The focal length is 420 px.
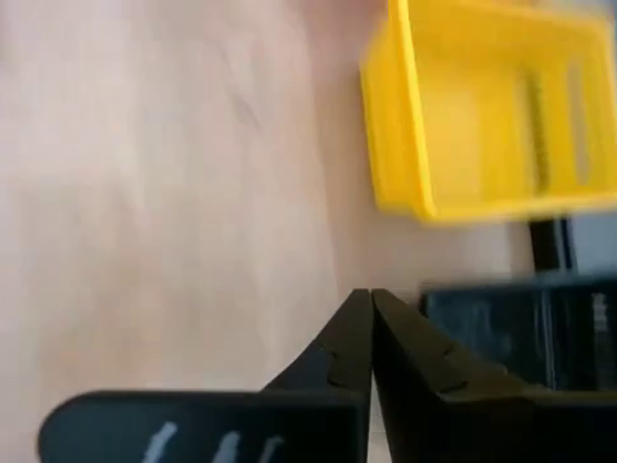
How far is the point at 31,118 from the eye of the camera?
18.1cm

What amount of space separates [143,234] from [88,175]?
0.113ft

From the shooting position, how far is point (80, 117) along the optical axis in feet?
0.618

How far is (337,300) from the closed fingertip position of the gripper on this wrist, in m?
0.123

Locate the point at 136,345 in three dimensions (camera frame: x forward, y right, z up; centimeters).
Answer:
(19.1, -7.7, -5.1)

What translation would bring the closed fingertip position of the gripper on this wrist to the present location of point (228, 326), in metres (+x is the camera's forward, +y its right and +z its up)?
(0.098, -0.055, -0.027)

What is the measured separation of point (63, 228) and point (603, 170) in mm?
291

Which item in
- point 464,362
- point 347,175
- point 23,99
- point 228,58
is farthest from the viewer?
point 347,175

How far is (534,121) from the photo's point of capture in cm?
27.7

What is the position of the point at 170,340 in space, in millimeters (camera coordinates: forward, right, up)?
(196, -64, -51)

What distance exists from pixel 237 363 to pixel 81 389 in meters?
0.067

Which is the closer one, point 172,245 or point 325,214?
point 172,245

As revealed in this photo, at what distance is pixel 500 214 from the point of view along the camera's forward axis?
19.4cm

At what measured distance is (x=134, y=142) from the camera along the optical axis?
0.196 m

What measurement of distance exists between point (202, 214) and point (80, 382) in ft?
0.295

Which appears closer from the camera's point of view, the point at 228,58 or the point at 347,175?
the point at 228,58

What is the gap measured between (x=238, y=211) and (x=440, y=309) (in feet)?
0.378

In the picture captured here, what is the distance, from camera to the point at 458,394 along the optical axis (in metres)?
0.055

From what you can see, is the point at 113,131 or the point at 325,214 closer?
the point at 113,131

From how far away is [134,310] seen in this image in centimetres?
19.1

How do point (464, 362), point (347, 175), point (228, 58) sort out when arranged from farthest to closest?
point (347, 175), point (228, 58), point (464, 362)

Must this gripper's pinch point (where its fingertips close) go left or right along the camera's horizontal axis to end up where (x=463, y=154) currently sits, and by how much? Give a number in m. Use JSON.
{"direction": "right", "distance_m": 0.083}

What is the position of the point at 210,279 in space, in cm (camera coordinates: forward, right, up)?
(20.5, -4.7, -2.3)

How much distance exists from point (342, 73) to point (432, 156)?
0.238 feet

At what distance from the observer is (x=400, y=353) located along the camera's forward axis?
0.239 ft

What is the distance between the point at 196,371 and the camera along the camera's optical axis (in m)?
0.200

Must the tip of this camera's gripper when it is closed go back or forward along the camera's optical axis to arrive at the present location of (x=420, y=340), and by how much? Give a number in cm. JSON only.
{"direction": "back", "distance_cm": 3.5}
